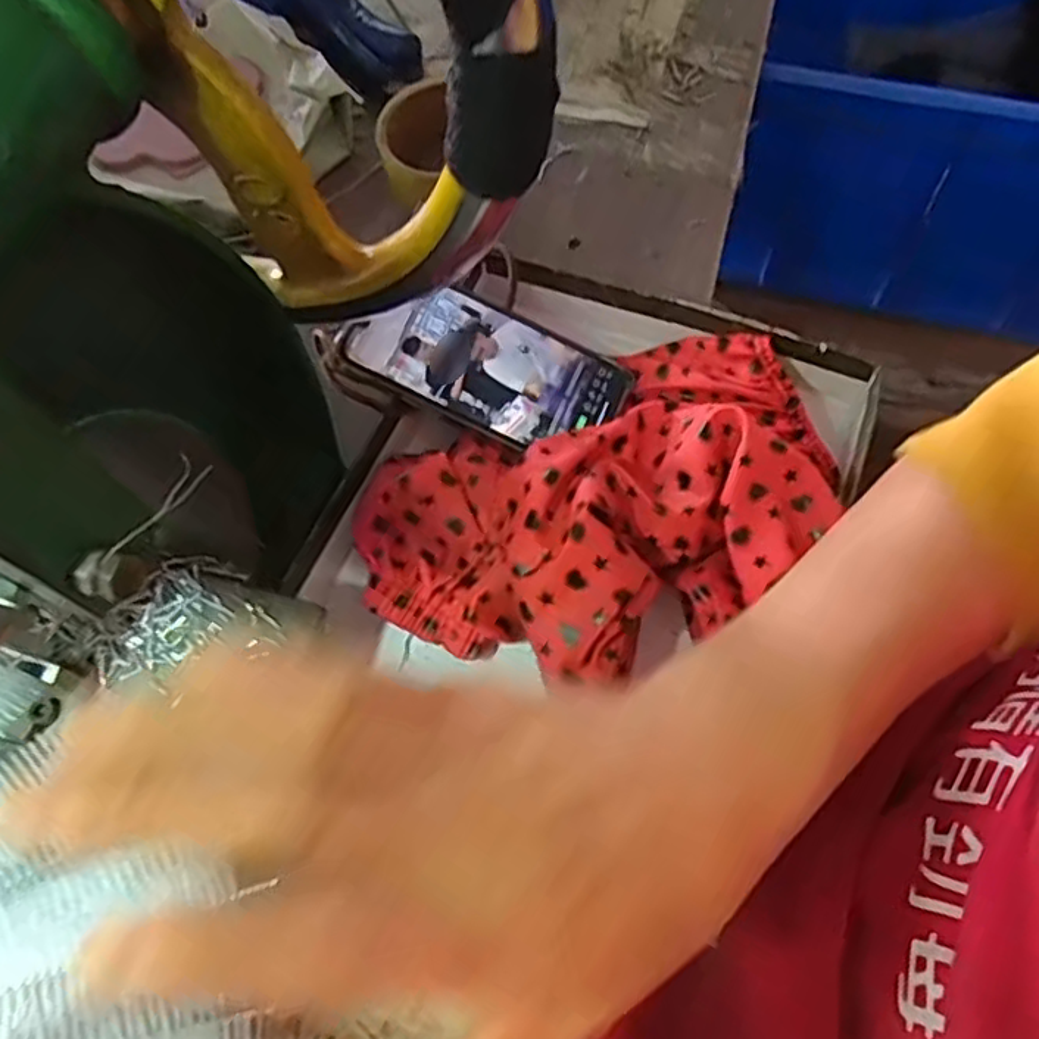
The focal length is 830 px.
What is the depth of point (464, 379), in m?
0.43
